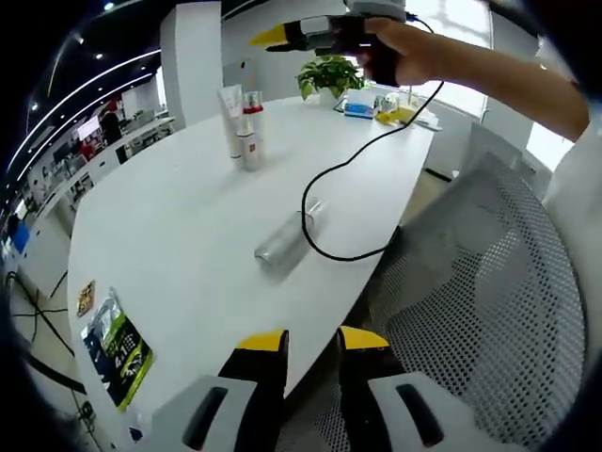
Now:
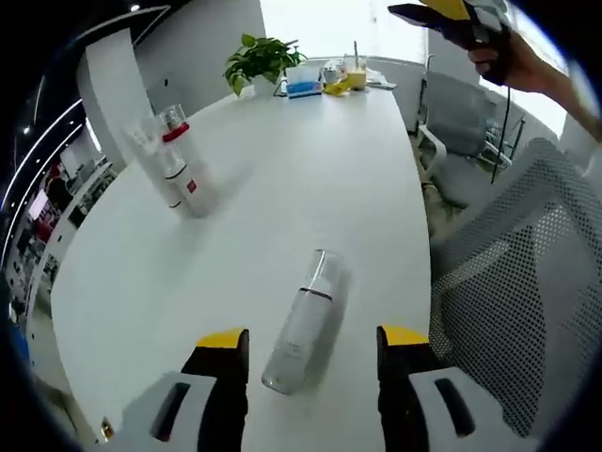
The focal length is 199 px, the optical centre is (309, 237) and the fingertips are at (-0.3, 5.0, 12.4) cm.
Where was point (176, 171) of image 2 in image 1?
[246, 133]
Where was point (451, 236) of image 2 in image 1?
[407, 224]
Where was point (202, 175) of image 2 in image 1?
[259, 144]
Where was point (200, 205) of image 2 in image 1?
[251, 164]
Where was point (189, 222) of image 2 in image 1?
[239, 172]
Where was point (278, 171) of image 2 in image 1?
[315, 159]
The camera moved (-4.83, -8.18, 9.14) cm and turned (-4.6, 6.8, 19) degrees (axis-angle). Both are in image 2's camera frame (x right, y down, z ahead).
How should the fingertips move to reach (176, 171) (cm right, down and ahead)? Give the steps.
Match in image 1: (246, 133)
Lens distortion: too large to triangulate
Depth by eye ≈ 20.3 cm
Right of the camera ≈ -17.1 cm
Down from the camera ≈ -8.4 cm
From the fingertips = (right, down, depth) − fingertips = (-17.1, -8.4, 20.3) − (-0.3, 5.0, 12.4) = (-16.8, -13.4, 7.9) cm
Is that point where the fingertips would close? no
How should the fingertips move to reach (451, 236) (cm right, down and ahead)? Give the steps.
Match in image 1: (407, 224)
Lens distortion: too large to triangulate
Depth by eye ≈ 17.3 cm
Right of the camera ≈ 15.2 cm
Down from the camera ≈ -0.1 cm
From the fingertips = (right, down, depth) − fingertips = (15.2, -0.1, 17.3) − (-0.3, 5.0, 12.4) = (15.5, -5.1, 4.9) cm
Is that point where the fingertips would close? no
